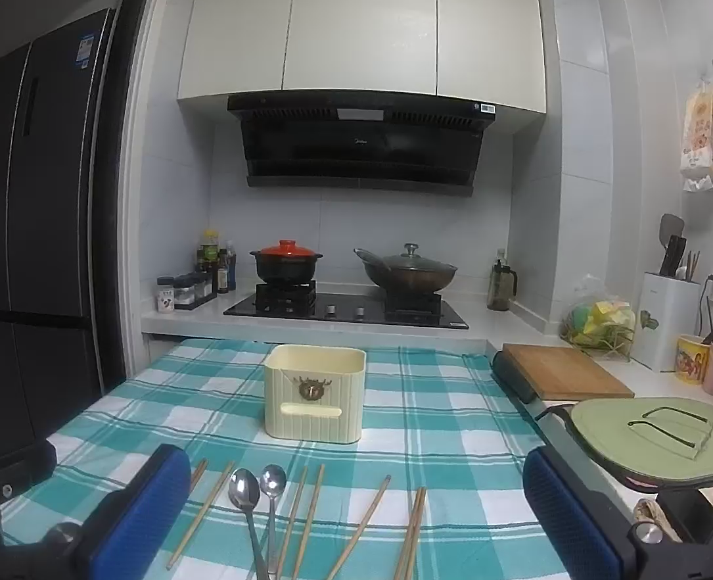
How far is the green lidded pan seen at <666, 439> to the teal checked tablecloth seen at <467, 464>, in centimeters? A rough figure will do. 34 centimeters
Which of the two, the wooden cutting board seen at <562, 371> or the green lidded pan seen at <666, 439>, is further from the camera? the wooden cutting board
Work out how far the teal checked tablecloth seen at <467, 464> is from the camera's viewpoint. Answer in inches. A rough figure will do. 22 inches
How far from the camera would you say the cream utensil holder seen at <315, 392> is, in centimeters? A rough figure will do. 61 centimeters
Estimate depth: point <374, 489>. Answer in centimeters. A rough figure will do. 50 centimeters
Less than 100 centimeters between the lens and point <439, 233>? no
